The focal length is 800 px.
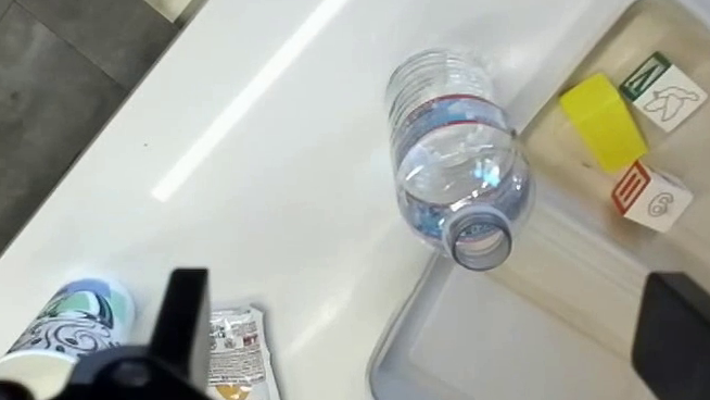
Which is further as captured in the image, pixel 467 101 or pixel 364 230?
pixel 364 230

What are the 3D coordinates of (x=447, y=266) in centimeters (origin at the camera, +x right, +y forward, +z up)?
(6.1, 54.5, -4.5)

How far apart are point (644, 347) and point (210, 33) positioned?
0.388 m

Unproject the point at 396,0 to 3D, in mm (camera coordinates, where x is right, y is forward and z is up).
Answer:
(24, 488, 120)

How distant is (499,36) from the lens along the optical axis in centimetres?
49.9

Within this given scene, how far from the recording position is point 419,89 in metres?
0.435

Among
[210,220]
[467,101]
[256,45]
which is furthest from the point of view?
[210,220]

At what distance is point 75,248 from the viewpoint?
557 millimetres

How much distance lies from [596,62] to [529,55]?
0.133 ft

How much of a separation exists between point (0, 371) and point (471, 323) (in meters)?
0.308

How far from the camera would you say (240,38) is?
49.8 centimetres

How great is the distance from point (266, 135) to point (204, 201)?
0.066m

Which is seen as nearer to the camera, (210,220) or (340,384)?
(210,220)

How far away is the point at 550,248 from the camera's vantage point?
1.750 feet

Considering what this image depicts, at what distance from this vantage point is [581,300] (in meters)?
0.563

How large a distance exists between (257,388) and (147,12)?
3.098 ft

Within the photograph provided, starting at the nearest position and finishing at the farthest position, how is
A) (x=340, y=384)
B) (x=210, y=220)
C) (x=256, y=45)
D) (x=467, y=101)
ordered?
(x=467, y=101) → (x=256, y=45) → (x=210, y=220) → (x=340, y=384)

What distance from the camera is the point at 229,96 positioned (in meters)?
0.513

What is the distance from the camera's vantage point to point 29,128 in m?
1.456

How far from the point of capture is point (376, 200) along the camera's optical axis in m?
0.546

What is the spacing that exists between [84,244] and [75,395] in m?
0.469

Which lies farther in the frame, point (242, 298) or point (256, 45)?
point (242, 298)

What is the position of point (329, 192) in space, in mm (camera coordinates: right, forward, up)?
(-18, 543, 5)
